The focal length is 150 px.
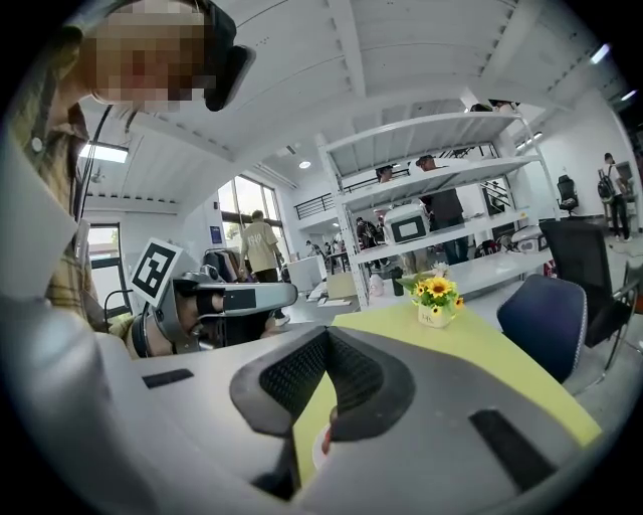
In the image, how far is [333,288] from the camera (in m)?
2.526

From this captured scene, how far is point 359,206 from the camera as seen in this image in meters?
1.324

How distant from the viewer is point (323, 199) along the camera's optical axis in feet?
22.789

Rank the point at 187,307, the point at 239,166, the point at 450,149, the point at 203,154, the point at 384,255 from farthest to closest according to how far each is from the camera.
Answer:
1. the point at 239,166
2. the point at 203,154
3. the point at 450,149
4. the point at 384,255
5. the point at 187,307

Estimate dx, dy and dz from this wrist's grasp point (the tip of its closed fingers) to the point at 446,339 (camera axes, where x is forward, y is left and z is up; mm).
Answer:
(255, -384, -218)

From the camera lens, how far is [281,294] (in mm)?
154

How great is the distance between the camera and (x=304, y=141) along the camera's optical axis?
4.818 meters

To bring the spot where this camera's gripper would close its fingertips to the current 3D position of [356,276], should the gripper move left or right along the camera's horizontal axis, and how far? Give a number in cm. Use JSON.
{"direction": "right", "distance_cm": 21.4}

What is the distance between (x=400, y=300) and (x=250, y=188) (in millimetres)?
6537

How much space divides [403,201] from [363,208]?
443 millimetres

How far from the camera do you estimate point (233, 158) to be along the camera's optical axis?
184.7 centimetres

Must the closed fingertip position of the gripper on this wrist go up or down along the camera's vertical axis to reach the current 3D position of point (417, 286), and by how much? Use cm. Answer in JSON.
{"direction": "down", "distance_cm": 6.7}

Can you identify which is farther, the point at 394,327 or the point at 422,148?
the point at 422,148

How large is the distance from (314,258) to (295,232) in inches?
125.26

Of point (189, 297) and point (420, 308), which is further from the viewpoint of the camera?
point (420, 308)

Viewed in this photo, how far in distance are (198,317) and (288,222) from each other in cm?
693.3

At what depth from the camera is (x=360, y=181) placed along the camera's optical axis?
6.423 metres

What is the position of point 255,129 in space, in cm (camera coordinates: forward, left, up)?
(158.3, 92.7, 163.8)

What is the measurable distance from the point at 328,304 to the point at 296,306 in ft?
2.156

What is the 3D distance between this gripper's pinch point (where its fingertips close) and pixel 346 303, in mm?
2174

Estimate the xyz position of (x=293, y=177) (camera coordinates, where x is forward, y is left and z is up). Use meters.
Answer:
(7.096, 1.593, 3.778)

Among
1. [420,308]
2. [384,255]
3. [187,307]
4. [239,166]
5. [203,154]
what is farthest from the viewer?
[239,166]

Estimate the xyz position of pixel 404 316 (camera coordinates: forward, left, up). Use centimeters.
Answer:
(58.8, -34.1, -27.6)

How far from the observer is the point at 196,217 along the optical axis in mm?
2831

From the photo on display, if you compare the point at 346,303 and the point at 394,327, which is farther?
the point at 346,303

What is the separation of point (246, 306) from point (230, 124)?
229.9 cm

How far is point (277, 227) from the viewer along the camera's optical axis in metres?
6.669
